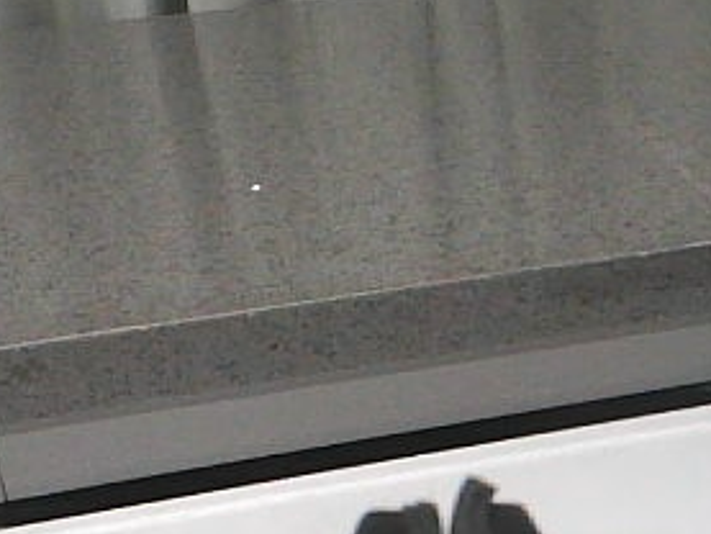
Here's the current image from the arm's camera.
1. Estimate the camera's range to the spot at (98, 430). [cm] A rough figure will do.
60 cm
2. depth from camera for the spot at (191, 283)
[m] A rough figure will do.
0.61 m
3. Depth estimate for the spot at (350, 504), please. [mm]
596 mm
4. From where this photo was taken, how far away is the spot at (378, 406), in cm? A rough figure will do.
62 cm
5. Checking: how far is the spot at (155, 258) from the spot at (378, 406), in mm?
137 mm
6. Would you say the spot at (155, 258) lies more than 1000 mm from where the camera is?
no
